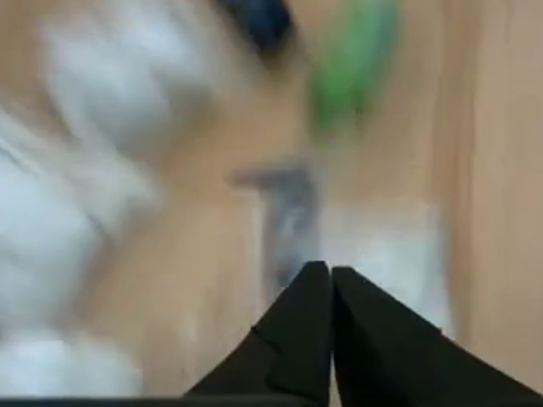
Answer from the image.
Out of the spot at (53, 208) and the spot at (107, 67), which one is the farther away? I'd go with the spot at (107, 67).
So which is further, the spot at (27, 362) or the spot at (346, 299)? It's the spot at (27, 362).
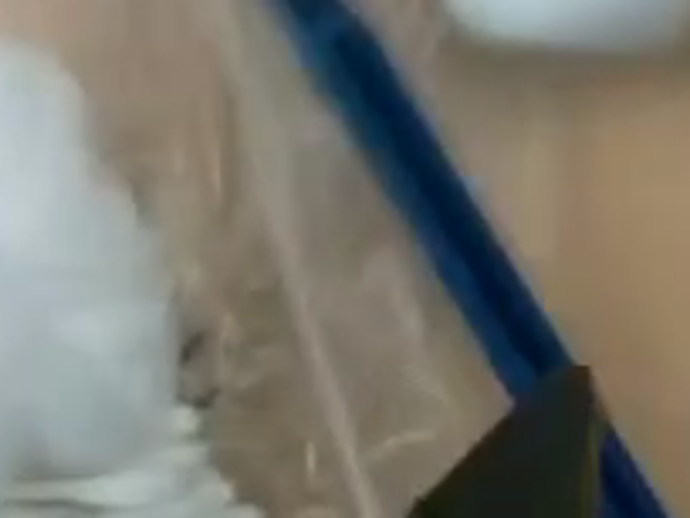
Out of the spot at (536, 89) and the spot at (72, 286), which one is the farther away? I'd go with the spot at (536, 89).
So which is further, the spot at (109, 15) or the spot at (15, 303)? It's the spot at (109, 15).
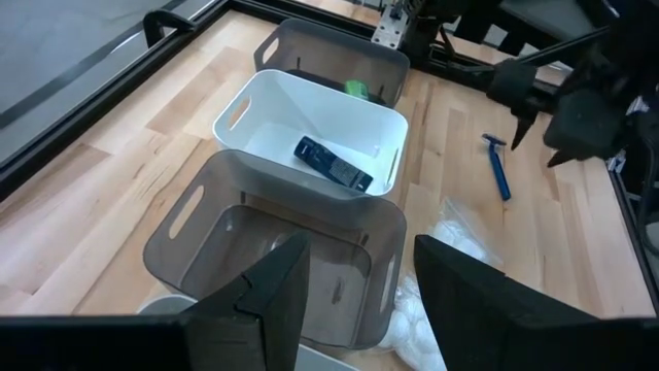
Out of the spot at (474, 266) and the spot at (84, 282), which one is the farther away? I'd go with the spot at (84, 282).
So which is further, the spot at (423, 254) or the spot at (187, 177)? It's the spot at (187, 177).
